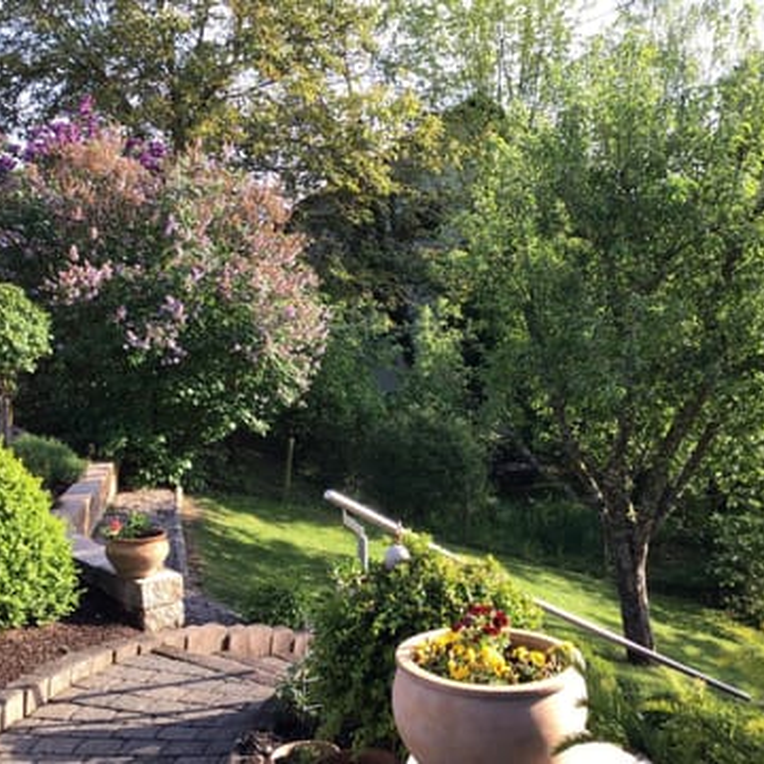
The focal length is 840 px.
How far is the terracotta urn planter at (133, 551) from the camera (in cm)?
492.6
